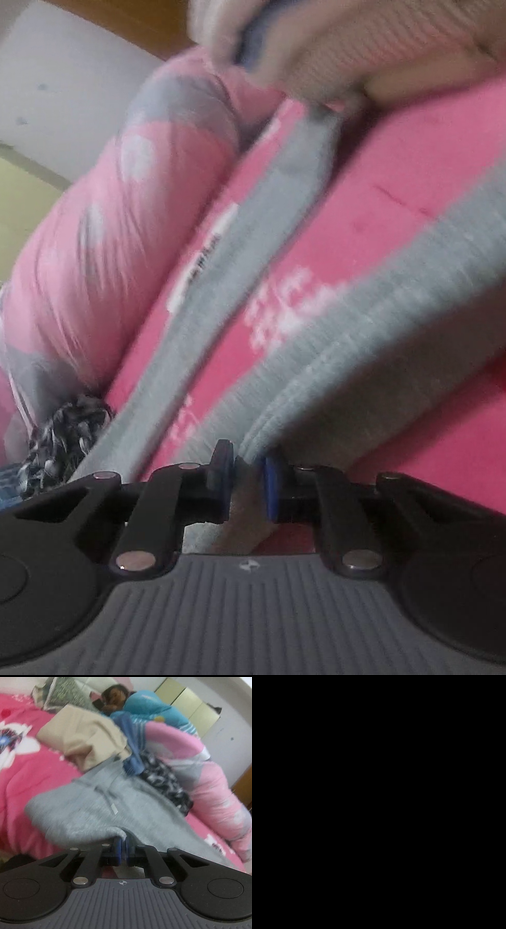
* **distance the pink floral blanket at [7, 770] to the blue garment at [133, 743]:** 46 cm.
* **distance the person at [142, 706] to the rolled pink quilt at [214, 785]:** 60 cm.
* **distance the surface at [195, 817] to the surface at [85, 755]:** 64 cm.
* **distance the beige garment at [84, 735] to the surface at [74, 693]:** 43 cm.
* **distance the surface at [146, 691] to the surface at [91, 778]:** 94 cm.
